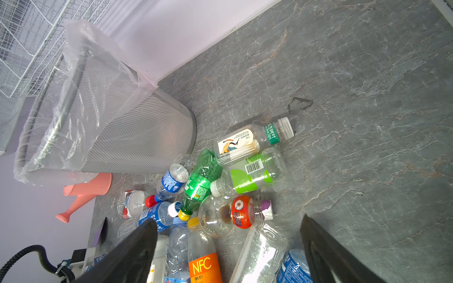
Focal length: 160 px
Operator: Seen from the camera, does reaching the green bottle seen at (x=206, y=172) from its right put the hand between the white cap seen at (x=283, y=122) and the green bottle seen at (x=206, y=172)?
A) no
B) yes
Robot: B)
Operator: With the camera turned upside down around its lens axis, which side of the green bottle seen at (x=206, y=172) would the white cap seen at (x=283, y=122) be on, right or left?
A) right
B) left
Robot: B)
